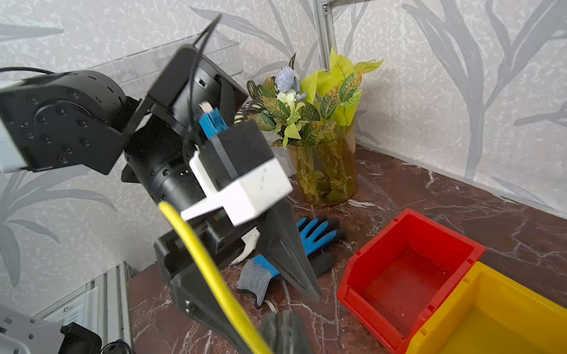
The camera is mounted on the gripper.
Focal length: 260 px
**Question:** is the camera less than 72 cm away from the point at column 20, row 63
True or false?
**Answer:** true

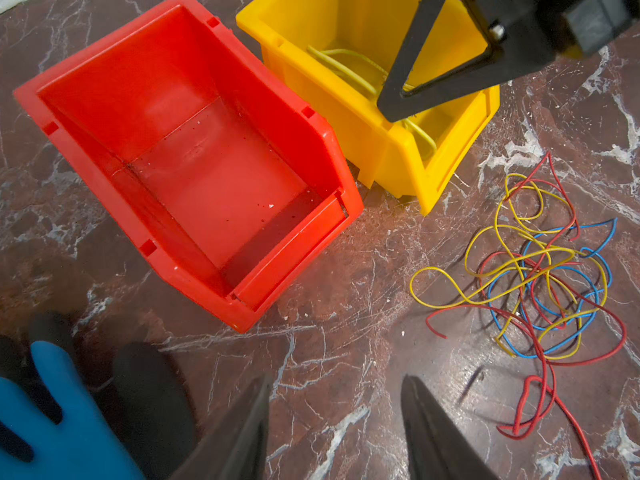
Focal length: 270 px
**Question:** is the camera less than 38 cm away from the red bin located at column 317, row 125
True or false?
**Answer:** true

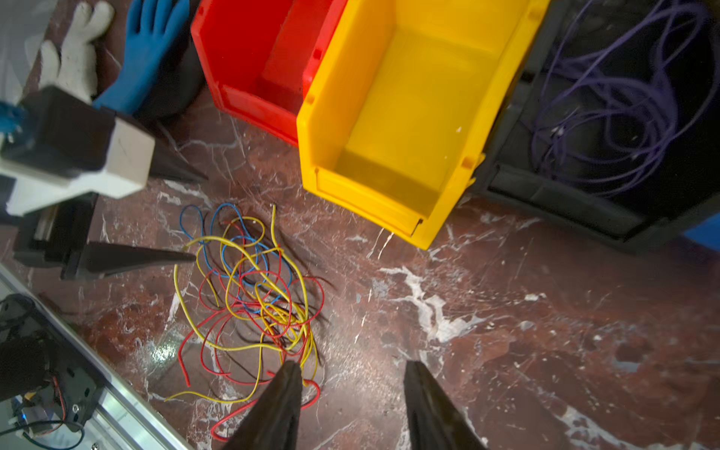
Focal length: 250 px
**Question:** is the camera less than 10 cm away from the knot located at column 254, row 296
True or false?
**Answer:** false

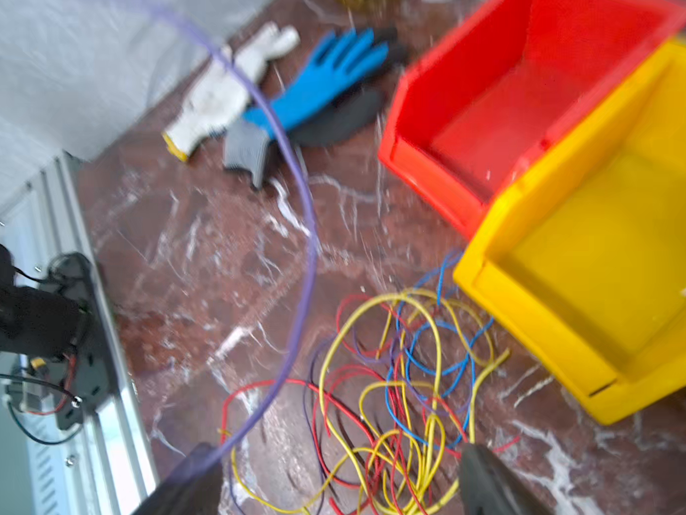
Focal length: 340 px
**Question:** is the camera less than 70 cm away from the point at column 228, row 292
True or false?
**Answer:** true

